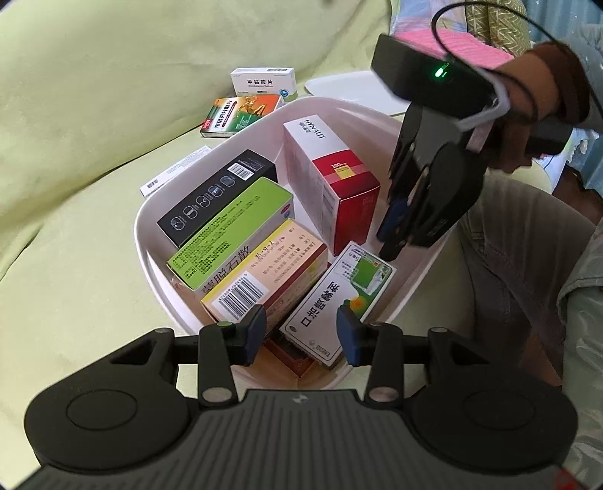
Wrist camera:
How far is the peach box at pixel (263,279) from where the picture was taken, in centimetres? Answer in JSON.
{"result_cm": 21.6}
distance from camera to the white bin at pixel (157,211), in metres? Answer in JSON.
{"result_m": 0.244}
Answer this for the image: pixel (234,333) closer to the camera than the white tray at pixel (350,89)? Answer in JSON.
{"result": true}
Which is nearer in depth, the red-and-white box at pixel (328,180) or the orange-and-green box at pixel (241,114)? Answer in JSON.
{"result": "red-and-white box"}
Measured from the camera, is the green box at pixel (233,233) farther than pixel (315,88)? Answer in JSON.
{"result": false}
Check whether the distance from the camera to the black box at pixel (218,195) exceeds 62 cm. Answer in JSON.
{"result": false}
